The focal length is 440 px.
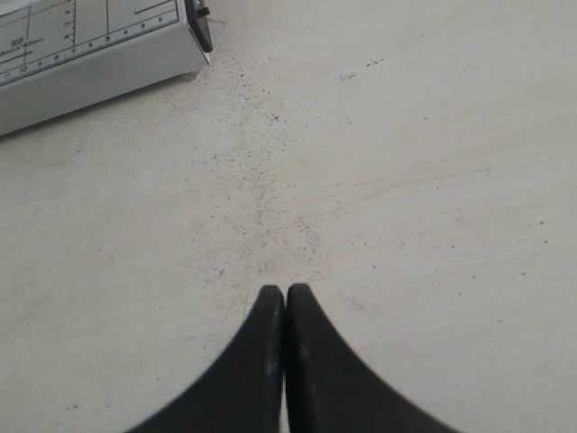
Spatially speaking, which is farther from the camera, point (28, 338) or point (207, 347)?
point (28, 338)

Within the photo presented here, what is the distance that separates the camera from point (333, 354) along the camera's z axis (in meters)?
0.08

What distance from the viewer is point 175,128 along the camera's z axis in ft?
0.81

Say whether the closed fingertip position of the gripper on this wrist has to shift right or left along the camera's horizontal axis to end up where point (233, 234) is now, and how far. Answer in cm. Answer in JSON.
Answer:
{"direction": "left", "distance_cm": 2.5}

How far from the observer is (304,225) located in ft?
0.67

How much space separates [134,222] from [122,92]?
0.267 ft

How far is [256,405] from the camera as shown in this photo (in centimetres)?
6.6

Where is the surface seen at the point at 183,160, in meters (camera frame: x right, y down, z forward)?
(-0.055, -0.020, 0.237)

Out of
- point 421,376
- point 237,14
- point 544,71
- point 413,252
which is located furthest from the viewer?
point 237,14

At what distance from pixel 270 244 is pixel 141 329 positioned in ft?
0.23

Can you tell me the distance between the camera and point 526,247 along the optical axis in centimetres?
17.7

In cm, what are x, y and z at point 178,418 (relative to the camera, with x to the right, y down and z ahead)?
(-1.5, 3.0, 6.2)

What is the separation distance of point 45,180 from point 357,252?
18.2 centimetres

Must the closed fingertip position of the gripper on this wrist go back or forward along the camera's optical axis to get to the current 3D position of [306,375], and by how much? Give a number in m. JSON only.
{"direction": "back", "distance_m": 0.045}

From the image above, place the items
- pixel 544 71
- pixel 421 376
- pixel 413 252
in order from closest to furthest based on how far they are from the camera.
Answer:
pixel 421 376 → pixel 413 252 → pixel 544 71

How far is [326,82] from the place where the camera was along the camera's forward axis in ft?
0.77

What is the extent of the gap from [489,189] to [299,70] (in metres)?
0.12

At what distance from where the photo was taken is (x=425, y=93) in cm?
21.8

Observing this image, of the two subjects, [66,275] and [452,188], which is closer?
[452,188]

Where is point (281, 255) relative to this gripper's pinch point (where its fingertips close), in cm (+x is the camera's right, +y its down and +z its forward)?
(-0.2, -0.6, 8.0)

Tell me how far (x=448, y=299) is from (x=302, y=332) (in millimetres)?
105

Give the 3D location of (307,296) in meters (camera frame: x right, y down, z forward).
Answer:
(0.005, 0.024, 0.108)

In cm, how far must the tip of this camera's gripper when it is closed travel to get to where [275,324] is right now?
2.7

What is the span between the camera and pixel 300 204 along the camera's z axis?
209mm

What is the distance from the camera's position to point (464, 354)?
0.17 meters

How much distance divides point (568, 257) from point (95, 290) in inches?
8.12

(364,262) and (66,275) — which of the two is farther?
(66,275)
